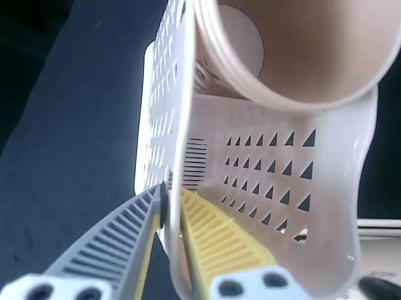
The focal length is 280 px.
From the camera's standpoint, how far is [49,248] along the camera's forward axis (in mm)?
362

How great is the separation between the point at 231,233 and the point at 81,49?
314mm

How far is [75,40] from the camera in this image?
0.340m

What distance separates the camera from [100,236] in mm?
93

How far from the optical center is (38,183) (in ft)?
1.200

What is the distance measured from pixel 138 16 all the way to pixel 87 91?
4.07 inches

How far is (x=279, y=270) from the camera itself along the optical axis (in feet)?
0.254

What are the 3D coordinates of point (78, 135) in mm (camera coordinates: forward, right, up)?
(340, -137, 13)

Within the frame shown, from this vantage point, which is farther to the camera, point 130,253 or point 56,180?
point 56,180

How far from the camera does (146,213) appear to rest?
4.23 inches

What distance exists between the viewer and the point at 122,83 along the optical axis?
31.6 centimetres

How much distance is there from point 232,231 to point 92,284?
0.047m

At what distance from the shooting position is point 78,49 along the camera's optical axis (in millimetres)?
338

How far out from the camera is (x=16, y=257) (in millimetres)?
386

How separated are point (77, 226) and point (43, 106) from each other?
0.155 metres

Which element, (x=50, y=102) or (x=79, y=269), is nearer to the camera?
(x=79, y=269)

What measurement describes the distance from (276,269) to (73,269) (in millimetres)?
56

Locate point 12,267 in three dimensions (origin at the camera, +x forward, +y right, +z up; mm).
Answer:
(388, -246, -166)

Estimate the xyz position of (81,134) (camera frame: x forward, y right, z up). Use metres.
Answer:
(0.339, -0.132, 0.015)

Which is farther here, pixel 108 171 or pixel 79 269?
pixel 108 171

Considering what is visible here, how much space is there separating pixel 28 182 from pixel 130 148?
0.163 metres
